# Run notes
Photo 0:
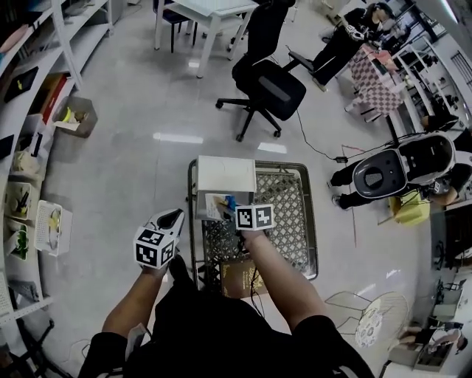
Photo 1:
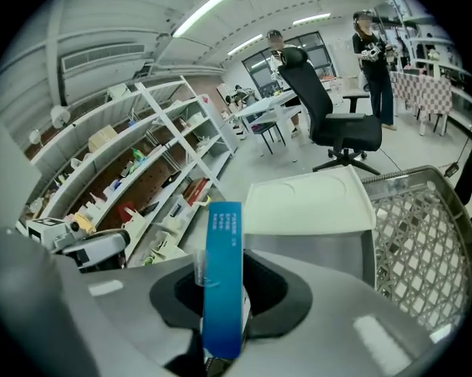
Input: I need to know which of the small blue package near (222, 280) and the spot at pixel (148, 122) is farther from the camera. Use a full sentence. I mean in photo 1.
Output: Given the small blue package near (222, 280) and the spot at pixel (148, 122), the farther one from the lens is the spot at pixel (148, 122).
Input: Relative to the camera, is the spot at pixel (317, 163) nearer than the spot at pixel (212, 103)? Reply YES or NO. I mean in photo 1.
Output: YES
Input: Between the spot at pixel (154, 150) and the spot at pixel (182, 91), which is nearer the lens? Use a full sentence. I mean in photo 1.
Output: Between the spot at pixel (182, 91) and the spot at pixel (154, 150), the lens is nearest to the spot at pixel (154, 150).
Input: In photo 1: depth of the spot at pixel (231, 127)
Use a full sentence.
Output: The range from the camera to the spot at pixel (231, 127) is 2.9 meters.
